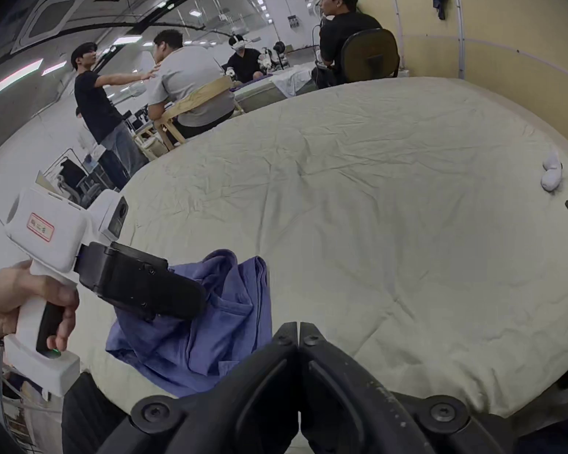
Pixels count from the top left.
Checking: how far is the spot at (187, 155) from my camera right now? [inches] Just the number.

31.7

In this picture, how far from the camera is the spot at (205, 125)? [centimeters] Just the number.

114.1

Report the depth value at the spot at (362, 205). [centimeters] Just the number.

28.9

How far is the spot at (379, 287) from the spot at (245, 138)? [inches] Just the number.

24.5

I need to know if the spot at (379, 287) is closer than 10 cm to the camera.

No.

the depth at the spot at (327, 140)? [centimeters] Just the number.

45.7

